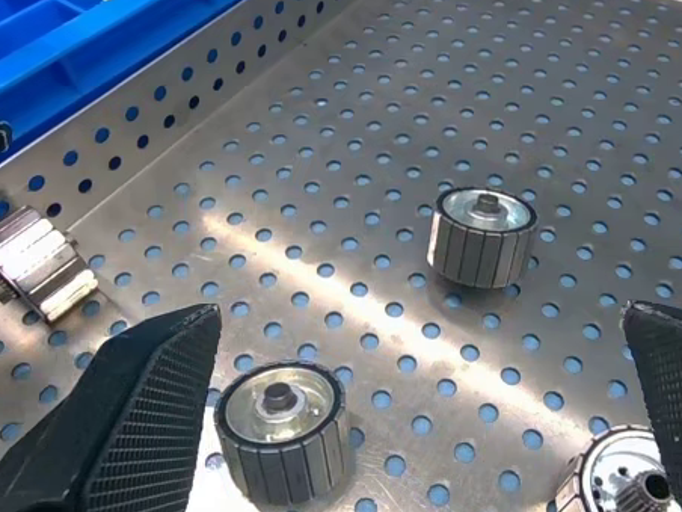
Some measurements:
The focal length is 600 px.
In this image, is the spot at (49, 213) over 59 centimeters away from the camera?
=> no
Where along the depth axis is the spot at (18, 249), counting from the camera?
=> approx. 20.4 centimeters
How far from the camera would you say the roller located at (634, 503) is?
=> approx. 15.4 centimeters
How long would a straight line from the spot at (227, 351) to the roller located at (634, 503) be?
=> approx. 13.7 centimeters
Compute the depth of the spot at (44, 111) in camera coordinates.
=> approx. 23.4 centimeters
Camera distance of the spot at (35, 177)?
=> approx. 22.8 centimeters
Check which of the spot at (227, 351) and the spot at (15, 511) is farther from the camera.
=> the spot at (227, 351)
